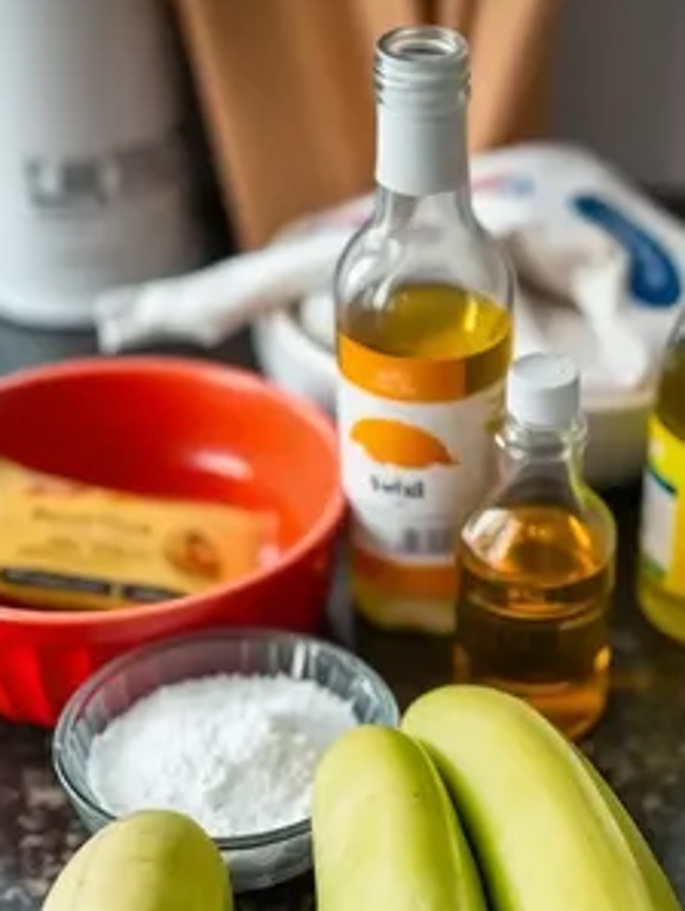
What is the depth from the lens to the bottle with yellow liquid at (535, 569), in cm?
72.3
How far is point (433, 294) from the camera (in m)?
0.724
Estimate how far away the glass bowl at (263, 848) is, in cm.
71.0
